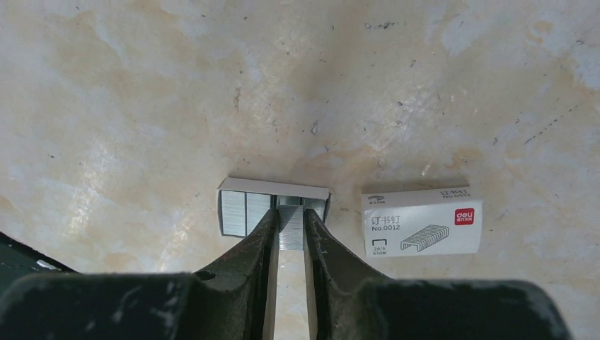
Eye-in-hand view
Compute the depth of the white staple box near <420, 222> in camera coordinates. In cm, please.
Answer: 14.4cm
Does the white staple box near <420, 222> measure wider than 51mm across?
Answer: no
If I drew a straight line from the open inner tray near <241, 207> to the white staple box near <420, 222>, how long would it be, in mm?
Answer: 87mm
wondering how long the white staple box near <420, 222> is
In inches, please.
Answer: 2.2in
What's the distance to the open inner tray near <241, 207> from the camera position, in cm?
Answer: 15.3cm
